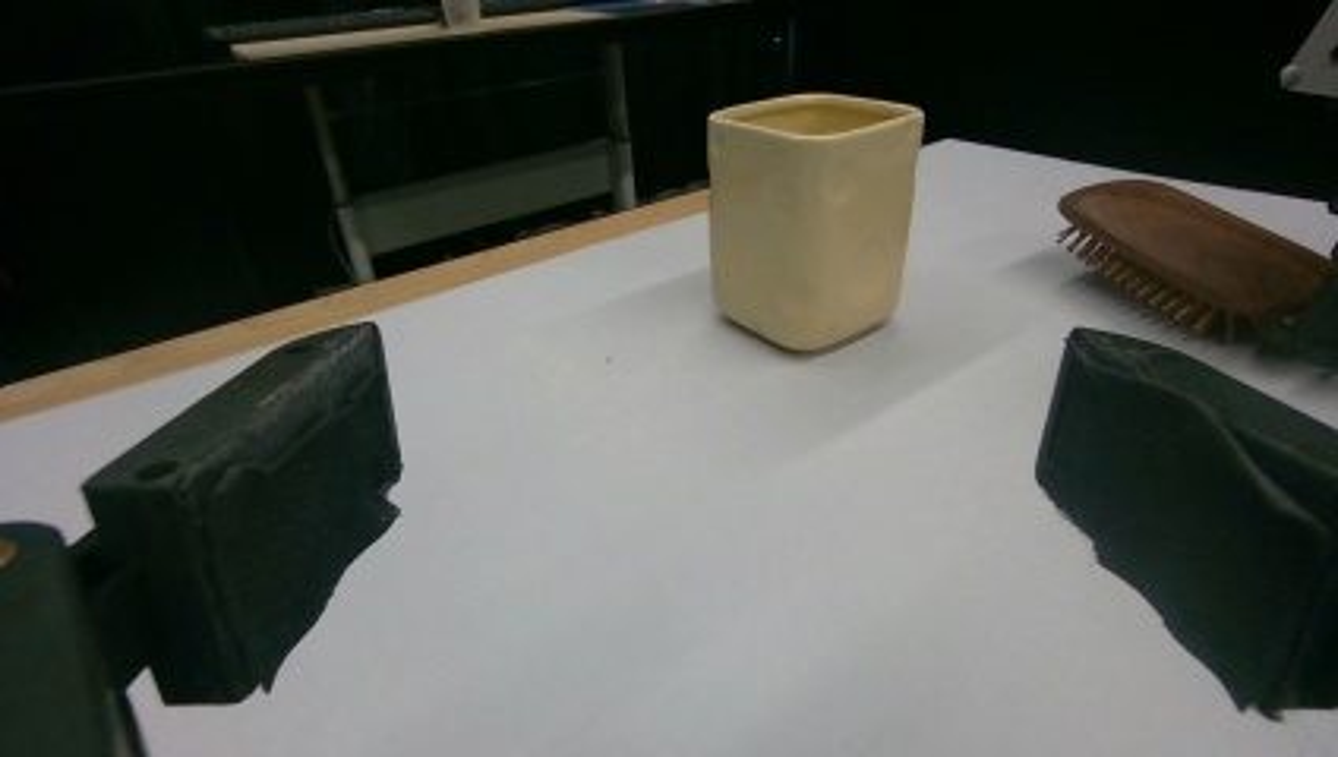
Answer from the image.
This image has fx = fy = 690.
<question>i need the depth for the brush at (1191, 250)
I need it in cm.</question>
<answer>The depth is 34.9 centimetres.</answer>
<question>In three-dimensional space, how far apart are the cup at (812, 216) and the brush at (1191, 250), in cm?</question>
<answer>approx 20.9 centimetres</answer>
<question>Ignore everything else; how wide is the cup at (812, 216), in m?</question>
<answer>Best guess: 0.100 metres.</answer>
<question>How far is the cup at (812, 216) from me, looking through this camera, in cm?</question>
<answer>The cup at (812, 216) sits about 30.5 centimetres away.</answer>
